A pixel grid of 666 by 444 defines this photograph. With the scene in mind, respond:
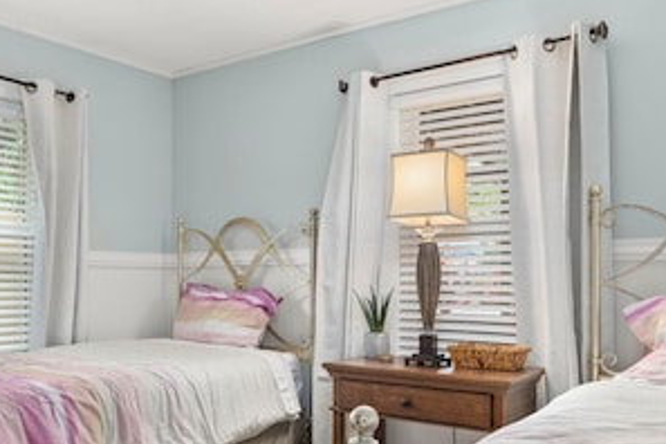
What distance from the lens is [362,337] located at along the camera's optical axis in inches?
146

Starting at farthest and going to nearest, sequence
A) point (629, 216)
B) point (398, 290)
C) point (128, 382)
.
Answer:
point (398, 290)
point (629, 216)
point (128, 382)

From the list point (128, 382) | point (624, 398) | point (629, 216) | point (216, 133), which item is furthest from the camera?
point (216, 133)

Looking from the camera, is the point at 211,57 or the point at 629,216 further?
the point at 211,57

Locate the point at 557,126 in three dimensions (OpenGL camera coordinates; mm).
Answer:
(952, 402, -3331)

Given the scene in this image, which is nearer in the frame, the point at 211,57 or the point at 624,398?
the point at 624,398

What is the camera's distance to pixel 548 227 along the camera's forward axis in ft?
10.8

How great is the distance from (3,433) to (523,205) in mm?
2382

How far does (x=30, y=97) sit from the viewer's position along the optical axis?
3.69 meters

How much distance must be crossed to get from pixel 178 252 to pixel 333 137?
1291 mm

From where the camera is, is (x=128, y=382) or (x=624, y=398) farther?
(x=128, y=382)

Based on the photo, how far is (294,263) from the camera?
4.08 metres

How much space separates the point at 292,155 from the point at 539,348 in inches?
68.0

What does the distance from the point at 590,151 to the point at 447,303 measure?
0.97 m

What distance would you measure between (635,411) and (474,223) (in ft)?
5.84

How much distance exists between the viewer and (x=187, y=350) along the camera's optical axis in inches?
141

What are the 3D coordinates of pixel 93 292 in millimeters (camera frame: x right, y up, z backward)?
(-1432, -421, -4053)

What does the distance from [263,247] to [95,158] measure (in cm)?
114

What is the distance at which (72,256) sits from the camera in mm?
3734

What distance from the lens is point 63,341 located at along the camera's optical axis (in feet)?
12.0

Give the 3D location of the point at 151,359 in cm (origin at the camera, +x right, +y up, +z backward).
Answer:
(-83, -63, -312)

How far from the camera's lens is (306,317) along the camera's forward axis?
4.01 m

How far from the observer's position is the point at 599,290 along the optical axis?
10.2 ft
